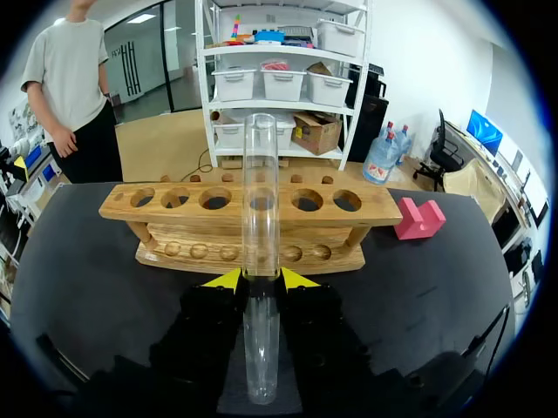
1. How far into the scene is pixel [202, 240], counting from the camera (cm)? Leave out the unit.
17.4
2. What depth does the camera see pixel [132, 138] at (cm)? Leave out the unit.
213.0
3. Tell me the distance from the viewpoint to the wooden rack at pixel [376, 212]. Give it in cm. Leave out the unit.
11.2
